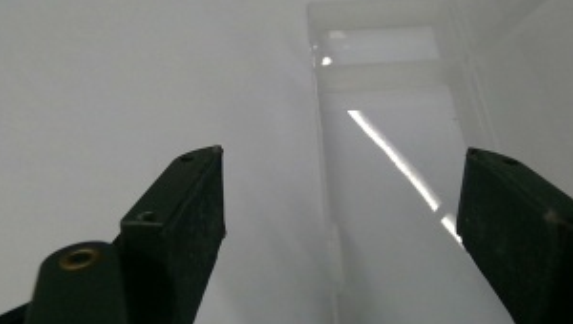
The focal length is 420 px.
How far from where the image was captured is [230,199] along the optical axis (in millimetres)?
188

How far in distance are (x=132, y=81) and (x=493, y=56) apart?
19.2 cm

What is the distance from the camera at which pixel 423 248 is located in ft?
0.567

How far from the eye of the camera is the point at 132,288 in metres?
0.073

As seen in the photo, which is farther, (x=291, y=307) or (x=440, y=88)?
(x=440, y=88)

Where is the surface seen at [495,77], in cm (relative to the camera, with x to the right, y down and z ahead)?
(10.8, -4.4, 20.8)

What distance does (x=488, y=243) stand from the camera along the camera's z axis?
3.48 inches

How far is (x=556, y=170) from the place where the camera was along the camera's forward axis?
18.2cm

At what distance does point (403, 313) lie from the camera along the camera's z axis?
16.3 centimetres

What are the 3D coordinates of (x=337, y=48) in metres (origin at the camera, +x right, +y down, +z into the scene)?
(0.028, -0.062, 0.222)

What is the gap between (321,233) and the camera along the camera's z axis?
17.9 cm

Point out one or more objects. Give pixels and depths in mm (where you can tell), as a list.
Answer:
- lid [566,79]
- tray [394,231]: 177 mm

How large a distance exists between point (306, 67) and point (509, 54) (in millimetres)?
108

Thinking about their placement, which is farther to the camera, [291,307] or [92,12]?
[92,12]

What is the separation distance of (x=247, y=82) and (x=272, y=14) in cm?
5.0

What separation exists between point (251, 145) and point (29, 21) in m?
0.161

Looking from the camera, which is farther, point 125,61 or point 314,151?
point 125,61

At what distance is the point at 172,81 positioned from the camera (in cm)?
21.9
